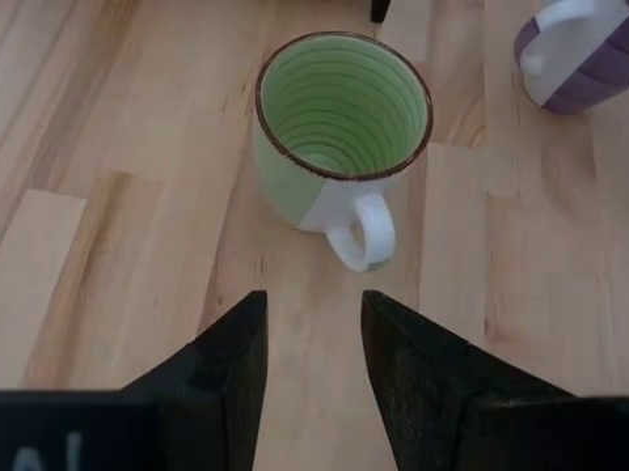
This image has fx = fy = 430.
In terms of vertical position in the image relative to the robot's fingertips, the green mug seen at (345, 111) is further up.
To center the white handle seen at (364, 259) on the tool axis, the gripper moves 1.2 inches to the right and 1.1 inches down.
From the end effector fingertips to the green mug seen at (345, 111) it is 6.9 inches.
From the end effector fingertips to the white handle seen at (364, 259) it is 4.3 inches.
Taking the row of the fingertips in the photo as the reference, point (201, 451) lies below it.
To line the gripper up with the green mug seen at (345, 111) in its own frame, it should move 1.1 inches to the right and 1.6 inches up.
